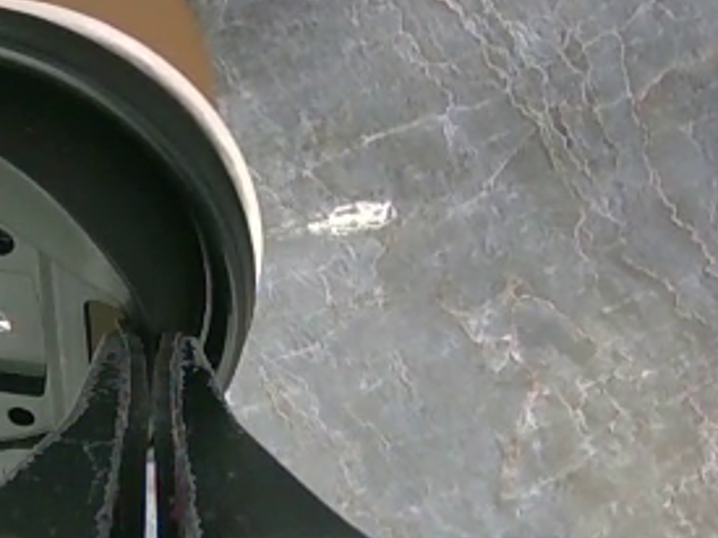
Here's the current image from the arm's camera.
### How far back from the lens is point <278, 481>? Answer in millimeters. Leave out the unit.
94

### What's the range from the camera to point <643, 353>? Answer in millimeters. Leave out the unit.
316

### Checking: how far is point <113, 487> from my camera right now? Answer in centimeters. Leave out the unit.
8.9

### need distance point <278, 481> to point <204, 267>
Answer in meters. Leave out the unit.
0.066

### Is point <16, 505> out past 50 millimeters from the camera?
Yes

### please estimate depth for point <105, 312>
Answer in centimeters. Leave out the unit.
14.2

